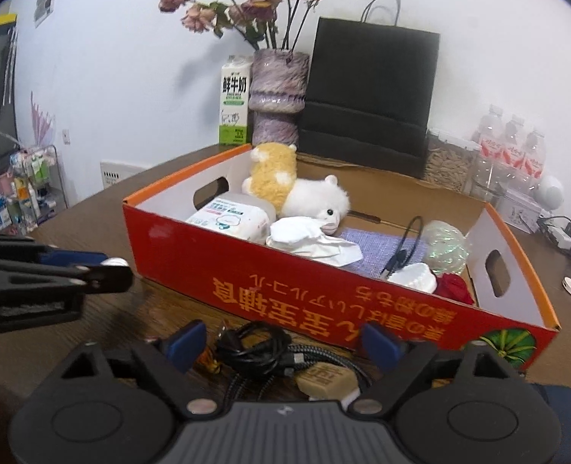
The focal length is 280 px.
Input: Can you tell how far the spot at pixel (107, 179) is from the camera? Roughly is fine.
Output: Depth: 110 cm.
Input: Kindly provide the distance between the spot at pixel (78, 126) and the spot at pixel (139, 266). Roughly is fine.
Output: Straight line: 136 cm.
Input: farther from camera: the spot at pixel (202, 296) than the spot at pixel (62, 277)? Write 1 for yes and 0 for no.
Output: 1
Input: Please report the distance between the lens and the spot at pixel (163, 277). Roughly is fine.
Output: Around 21 cm.
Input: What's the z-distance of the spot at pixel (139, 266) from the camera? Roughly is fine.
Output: It's about 22 cm away.
